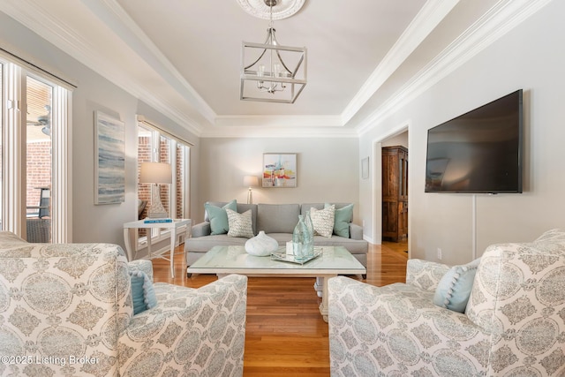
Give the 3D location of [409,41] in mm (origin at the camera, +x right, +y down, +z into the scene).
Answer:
(1184, -1377, 2646)

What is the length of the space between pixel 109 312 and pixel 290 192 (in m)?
5.36

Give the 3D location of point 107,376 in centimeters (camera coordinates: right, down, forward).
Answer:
(-56, 60, 90)

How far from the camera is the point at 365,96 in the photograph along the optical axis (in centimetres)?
407

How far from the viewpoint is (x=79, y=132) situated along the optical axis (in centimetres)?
262

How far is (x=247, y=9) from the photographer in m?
2.27

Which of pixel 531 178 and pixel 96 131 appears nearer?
pixel 531 178

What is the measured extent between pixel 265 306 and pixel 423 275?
1382 millimetres

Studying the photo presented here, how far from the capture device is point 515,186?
184 centimetres

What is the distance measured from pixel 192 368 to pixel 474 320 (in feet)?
3.51

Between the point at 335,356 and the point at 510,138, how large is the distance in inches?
70.1

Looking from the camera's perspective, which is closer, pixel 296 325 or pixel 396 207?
pixel 296 325

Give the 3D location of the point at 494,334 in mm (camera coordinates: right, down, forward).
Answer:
(689, 473, 919)

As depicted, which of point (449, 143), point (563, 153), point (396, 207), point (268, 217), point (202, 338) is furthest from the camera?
point (396, 207)

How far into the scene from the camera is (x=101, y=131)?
2893 mm

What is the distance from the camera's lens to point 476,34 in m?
2.30

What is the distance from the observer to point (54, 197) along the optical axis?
7.94 feet

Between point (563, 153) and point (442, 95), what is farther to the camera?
point (442, 95)

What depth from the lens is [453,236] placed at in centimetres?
279

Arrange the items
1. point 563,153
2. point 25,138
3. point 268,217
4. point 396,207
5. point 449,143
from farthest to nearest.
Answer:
point 396,207 → point 268,217 → point 449,143 → point 25,138 → point 563,153

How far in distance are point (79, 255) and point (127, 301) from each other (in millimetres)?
213

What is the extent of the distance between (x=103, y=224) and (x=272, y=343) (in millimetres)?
2183

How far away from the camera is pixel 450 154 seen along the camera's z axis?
8.32 feet
